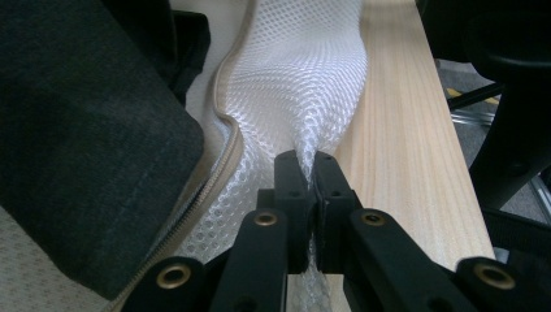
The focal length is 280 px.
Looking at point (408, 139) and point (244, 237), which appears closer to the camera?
point (244, 237)

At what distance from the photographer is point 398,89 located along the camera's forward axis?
187 millimetres

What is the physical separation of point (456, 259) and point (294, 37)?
151 mm

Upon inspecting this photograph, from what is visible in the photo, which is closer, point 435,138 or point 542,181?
point 435,138

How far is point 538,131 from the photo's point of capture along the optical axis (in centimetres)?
26.0

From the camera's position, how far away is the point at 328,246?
0.258 ft

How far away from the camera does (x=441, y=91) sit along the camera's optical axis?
0.192 metres

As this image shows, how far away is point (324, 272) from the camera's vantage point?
0.081m

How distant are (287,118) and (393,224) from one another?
7.5 centimetres

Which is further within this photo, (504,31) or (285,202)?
(504,31)

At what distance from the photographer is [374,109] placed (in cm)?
17.2

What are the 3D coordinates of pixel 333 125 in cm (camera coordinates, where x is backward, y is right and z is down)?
(-13.3, 2.7, -1.5)

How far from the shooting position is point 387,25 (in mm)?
240

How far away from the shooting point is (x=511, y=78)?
0.207 m

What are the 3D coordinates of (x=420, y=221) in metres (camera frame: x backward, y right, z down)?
(-0.129, 0.067, 0.030)

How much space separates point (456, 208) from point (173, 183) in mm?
131

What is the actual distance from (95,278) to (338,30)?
0.613ft

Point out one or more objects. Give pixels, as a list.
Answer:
- beige zipper (230, 155)
- garment (85, 130)
